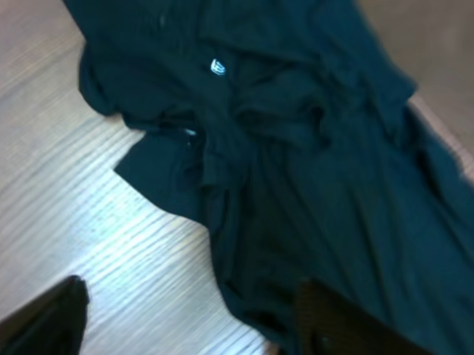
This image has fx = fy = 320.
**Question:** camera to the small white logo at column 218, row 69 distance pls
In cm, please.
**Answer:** 35.7 centimetres

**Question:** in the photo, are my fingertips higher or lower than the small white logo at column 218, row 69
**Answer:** Lower

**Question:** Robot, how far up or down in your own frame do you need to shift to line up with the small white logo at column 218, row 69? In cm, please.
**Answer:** Up by 3.1 centimetres

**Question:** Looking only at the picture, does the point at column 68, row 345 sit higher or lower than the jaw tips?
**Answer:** Lower

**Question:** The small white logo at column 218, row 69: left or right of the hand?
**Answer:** Right

